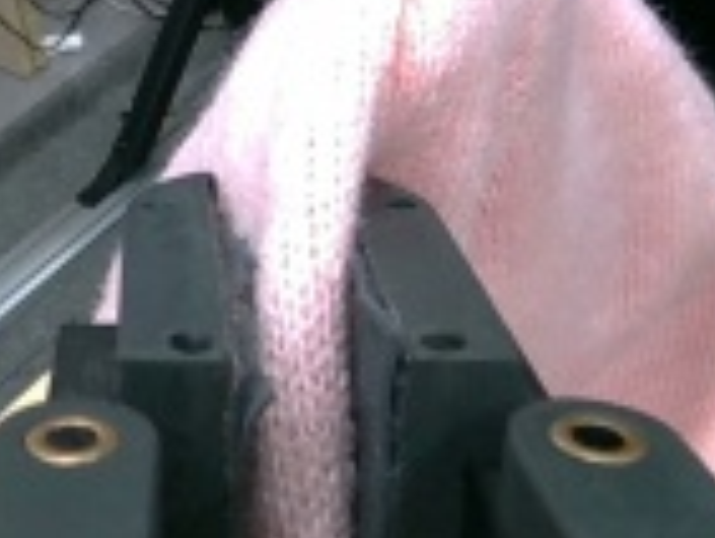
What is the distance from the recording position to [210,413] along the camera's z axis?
0.255 feet

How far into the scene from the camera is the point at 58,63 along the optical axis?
167.2 cm

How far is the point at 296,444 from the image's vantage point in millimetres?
88

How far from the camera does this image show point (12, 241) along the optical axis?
4.582 feet

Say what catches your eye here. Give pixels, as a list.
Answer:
- pink knit (504, 149)

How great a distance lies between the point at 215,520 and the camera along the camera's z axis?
0.08 m

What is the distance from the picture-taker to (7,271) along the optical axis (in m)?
1.35
